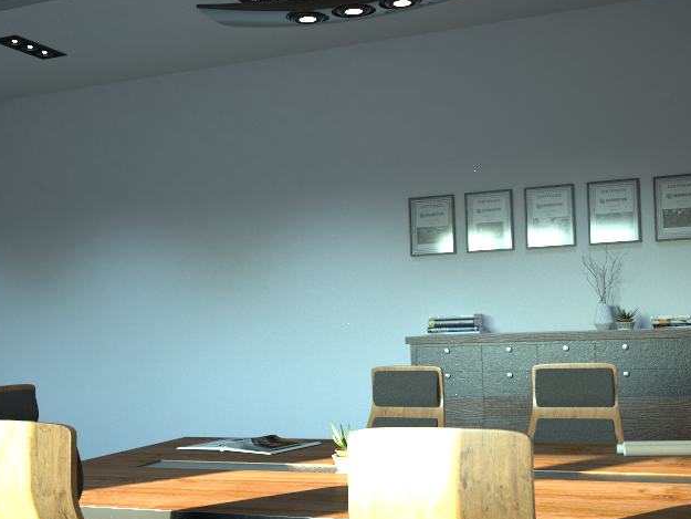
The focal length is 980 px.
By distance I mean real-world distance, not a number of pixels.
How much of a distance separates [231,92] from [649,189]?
3.71m

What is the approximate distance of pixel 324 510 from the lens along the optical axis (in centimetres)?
286

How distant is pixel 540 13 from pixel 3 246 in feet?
18.3

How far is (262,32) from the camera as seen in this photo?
7.99 meters

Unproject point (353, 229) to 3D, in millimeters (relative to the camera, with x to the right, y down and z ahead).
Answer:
(63, -251, 8371)

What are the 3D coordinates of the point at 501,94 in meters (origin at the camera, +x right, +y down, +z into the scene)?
(1.24, -1.31, 7.96)

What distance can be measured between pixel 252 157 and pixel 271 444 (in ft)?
15.5

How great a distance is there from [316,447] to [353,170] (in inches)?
171

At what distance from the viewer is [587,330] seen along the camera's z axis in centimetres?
756

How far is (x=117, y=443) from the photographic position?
914cm

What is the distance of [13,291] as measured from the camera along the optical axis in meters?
9.67

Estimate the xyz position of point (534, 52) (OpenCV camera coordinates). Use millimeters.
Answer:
(1483, -1621, 7888)

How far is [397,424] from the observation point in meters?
4.95

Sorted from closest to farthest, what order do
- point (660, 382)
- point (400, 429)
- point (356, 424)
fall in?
point (400, 429) < point (660, 382) < point (356, 424)

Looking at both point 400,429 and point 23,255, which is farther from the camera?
point 23,255

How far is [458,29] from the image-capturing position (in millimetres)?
8123

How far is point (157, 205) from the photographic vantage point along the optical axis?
9.09 meters

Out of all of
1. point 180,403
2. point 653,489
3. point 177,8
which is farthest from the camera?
point 180,403

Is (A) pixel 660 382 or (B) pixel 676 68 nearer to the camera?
(A) pixel 660 382

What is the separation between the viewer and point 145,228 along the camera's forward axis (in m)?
9.13

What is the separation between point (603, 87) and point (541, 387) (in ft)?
12.1

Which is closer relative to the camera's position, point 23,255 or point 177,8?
point 177,8

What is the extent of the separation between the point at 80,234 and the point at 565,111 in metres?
4.66
